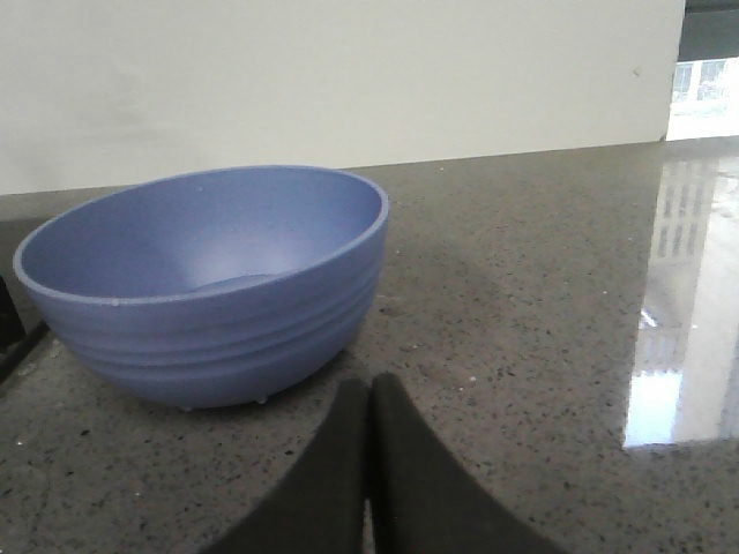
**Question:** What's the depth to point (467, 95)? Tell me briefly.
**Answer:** In this image, the depth of point (467, 95) is roughly 54.8 centimetres.

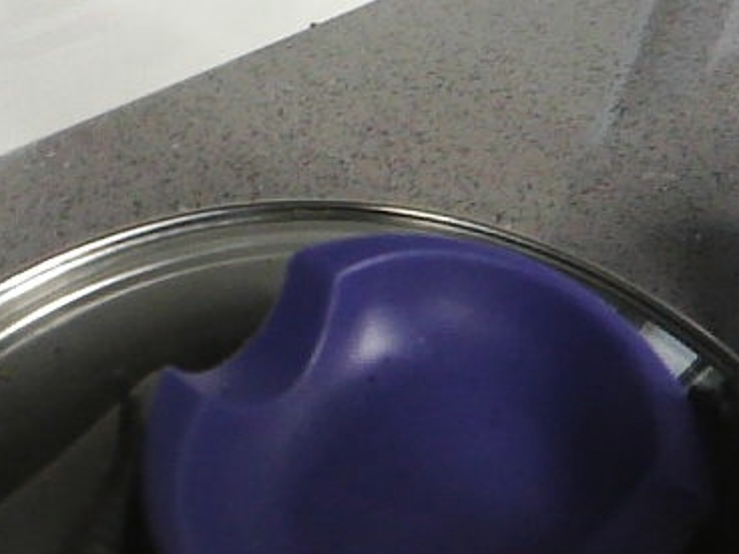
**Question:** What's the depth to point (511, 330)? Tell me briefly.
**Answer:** In this image, the depth of point (511, 330) is roughly 12.0 centimetres.

